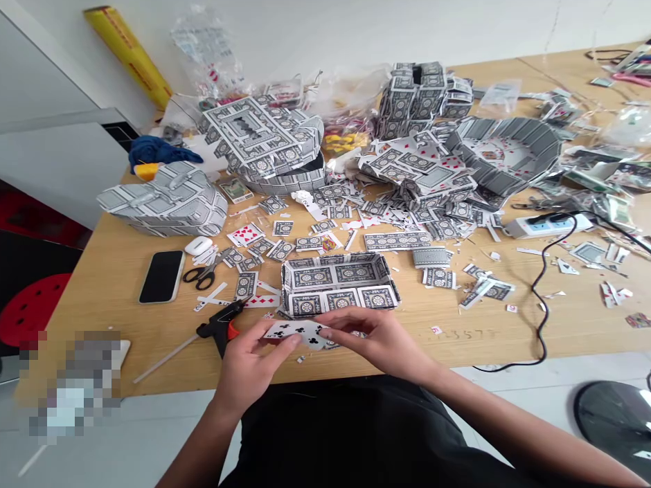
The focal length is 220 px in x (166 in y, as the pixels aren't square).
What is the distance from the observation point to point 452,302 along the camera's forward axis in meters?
0.41

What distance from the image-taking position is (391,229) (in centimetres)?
50.3

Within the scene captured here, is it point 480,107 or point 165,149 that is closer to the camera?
point 165,149

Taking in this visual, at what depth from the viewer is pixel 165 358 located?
1.216ft

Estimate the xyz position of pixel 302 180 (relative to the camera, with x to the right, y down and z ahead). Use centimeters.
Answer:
(-5.4, -20.0, 50.9)

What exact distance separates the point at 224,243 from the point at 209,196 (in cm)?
14.4

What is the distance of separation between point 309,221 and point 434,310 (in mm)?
350

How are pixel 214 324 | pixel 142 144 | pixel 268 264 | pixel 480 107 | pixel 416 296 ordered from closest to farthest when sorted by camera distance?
pixel 214 324 → pixel 416 296 → pixel 268 264 → pixel 142 144 → pixel 480 107

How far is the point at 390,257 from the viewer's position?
469 millimetres

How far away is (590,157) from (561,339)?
1.952ft

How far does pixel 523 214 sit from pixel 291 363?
64.1 centimetres

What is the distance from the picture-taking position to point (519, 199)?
534 mm

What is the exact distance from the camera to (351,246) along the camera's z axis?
18.91 inches

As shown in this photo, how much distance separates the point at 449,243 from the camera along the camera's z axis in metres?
0.48

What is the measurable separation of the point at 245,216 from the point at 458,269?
1.636 feet

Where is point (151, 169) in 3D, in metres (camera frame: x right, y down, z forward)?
(-0.479, -0.274, 0.567)

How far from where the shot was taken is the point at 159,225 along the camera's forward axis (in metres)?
0.45

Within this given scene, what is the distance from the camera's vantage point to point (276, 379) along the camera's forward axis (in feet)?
1.16

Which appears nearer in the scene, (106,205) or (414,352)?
(414,352)

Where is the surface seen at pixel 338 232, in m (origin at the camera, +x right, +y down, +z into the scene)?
(0.029, -0.036, 0.503)

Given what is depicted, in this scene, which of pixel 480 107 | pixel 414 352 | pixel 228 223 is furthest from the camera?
pixel 480 107

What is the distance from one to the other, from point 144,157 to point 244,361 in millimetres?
764
